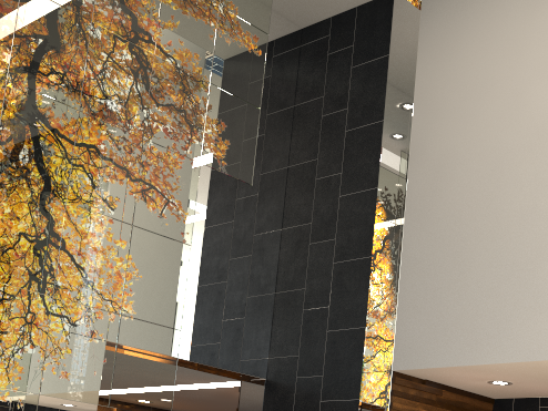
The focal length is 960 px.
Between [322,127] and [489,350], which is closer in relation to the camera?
[489,350]

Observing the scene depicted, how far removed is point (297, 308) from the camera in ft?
25.6

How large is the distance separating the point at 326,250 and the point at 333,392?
119 centimetres

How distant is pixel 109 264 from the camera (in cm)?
593

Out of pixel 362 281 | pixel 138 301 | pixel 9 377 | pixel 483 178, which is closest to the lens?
pixel 9 377

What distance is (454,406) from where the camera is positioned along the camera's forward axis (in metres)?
7.27

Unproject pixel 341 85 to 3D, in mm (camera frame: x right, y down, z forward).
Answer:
(569, -973, 8235)

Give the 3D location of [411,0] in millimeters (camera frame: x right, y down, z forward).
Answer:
(1101, -1601, 7921)

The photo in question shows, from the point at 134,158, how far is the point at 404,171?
219 cm

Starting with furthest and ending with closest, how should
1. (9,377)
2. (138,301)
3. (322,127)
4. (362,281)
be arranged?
(322,127) → (362,281) → (138,301) → (9,377)

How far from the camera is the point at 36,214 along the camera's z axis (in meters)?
5.67

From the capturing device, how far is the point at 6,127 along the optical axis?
565cm

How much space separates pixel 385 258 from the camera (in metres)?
7.26

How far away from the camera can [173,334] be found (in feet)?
20.2

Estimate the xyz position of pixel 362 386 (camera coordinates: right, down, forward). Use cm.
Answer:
(65, 134, 703)

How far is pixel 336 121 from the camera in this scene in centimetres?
814

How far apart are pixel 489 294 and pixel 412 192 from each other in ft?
3.83

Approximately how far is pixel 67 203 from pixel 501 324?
2.85 m

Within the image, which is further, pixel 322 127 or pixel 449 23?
pixel 322 127

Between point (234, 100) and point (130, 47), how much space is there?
2.77ft

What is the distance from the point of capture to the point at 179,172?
21.1 ft

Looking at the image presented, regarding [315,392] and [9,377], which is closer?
[9,377]

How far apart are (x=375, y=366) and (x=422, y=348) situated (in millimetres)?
447
